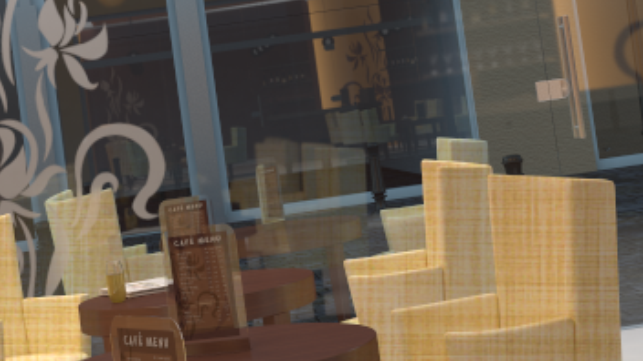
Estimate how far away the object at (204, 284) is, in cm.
428.4
